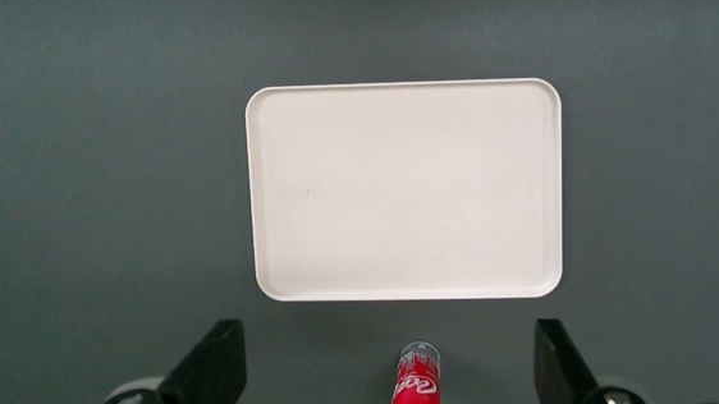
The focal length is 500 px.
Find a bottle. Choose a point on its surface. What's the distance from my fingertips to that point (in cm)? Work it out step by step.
Where the fingertips would meet: at (384, 328), depth ≈ 15.5 cm
Bottle: at (416, 395), depth ≈ 51.2 cm
Ahead = object depth − fingertip depth = 51.2 − 15.5 = 35.7 cm
Right of the fingertips ≈ 1.1 cm
Down from the fingertips ≈ 19.3 cm
Total distance = √(ahead² + right² + down²) = √(35.7² + 1.1² + 19.3²) = 40.6 cm
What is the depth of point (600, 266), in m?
0.608
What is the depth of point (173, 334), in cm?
63.3
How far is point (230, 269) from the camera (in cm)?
62.3
